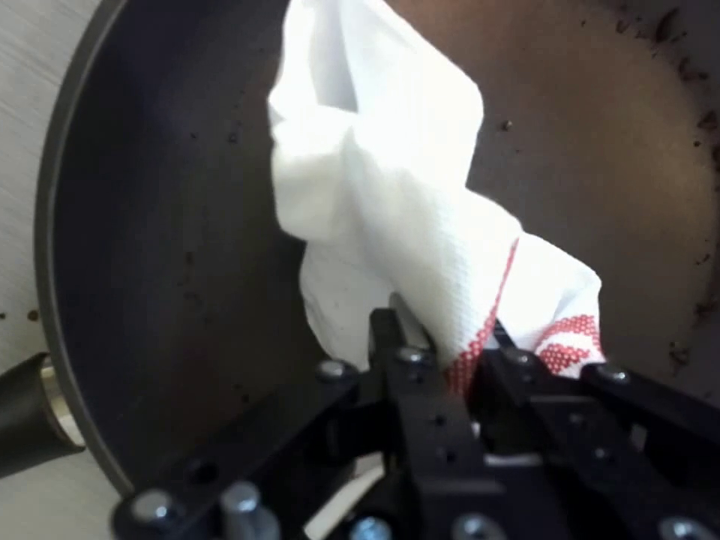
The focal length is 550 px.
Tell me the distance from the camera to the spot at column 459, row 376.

13.9 cm

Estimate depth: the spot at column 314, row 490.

11.4 cm

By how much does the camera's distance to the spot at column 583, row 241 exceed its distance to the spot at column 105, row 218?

3.5 cm

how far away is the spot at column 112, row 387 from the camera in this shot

20.7 cm

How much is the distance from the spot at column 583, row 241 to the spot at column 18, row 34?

25.1 cm

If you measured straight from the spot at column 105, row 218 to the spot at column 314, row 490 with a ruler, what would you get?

14.4 cm

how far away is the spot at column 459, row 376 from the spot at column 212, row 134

14.9 cm

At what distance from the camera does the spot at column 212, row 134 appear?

22.8 cm

